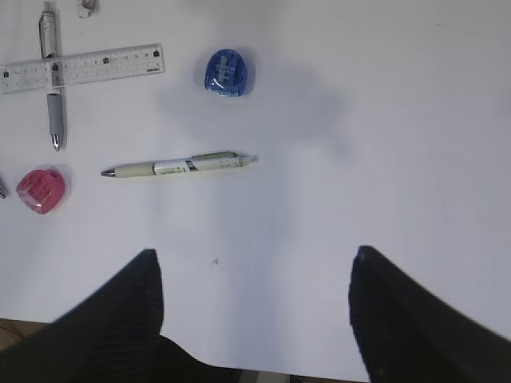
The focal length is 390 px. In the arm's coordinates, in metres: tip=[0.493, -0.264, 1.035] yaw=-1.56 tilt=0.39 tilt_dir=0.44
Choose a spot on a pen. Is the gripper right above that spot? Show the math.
Pen: pixel (180, 167)
Going straight down, the gripper lands at: (292, 183)
Gap right in the image ≈ -0.105 m
Gap up in the image ≈ 0.015 m
Image right, in the arm's axes = (cos(yaw), sin(yaw)) = (cos(-1.56), sin(-1.56)) = (0.011, -1.000)
Image up, in the arm's axes = (-sin(yaw), cos(yaw)) = (1.000, 0.011)
Move = gap right * image right + gap up * image up = -0.105 * (0.011, -1.000) + 0.015 * (1.000, 0.011) = (0.014, 0.105) m
Target = tip + move = (0.493, -0.264) + (0.014, 0.105) = (0.507, -0.159) m
Distance to move = sqrt(0.014^2 + 0.105^2) = 0.106 m
Lined up (within 0.02 m)? 0.106 >= 0.02, so no
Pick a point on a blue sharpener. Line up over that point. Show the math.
Blue sharpener: pixel (225, 72)
Going straight down, the gripper lands at: (292, 183)
Gap right in the image ≈ -0.060 m
Gap up in the image ≈ 0.102 m
Image right, in the arm's axes = (cos(yaw), sin(yaw)) = (cos(-1.56), sin(-1.56)) = (0.011, -1.000)
Image up, in the arm's axes = (-sin(yaw), cos(yaw)) = (1.000, 0.011)
Move = gap right * image right + gap up * image up = -0.060 * (0.011, -1.000) + 0.102 * (1.000, 0.011) = (0.101, 0.061) m
Target = tip + move = (0.493, -0.264) + (0.101, 0.061) = (0.594, -0.203) m
Distance to move = sqrt(0.101^2 + 0.061^2) = 0.118 m
Lined up already (within 0.02 m)? 0.118 >= 0.02, so no
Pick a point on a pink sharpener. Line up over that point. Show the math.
Pink sharpener: pixel (40, 189)
Going straight down, the gripper lands at: (292, 183)
Gap right in the image ≈ -0.240 m
Gap up in the image ≈ -0.006 m
Image right, in the arm's axes = (cos(yaw), sin(yaw)) = (cos(-1.56), sin(-1.56)) = (0.011, -1.000)
Image up, in the arm's axes = (-sin(yaw), cos(yaw)) = (1.000, 0.011)
Move = gap right * image right + gap up * image up = -0.240 * (0.011, -1.000) + (-0.006) * (1.000, 0.011) = (-0.009, 0.240) m
Target = tip + move = (0.493, -0.264) + (-0.009, 0.240) = (0.484, -0.024) m
Distance to move = sqrt((-0.009)^2 + 0.240^2) = 0.240 m
Lined up already (within 0.02 m)? 0.240 >= 0.02, so no
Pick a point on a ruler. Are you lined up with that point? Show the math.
Ruler: pixel (84, 67)
Going straight down, the gripper lands at: (292, 183)
Gap right in the image ≈ -0.207 m
Gap up in the image ≈ 0.113 m
Image right, in the arm's axes = (cos(yaw), sin(yaw)) = (cos(-1.56), sin(-1.56)) = (0.011, -1.000)
Image up, in the arm's axes = (-sin(yaw), cos(yaw)) = (1.000, 0.011)
Move = gap right * image right + gap up * image up = -0.207 * (0.011, -1.000) + 0.113 * (1.000, 0.011) = (0.111, 0.208) m
Target = tip + move = (0.493, -0.264) + (0.111, 0.208) = (0.604, -0.056) m
Distance to move = sqrt(0.111^2 + 0.208^2) = 0.236 m
Lined up (within 0.02 m)? 0.236 >= 0.02, so no
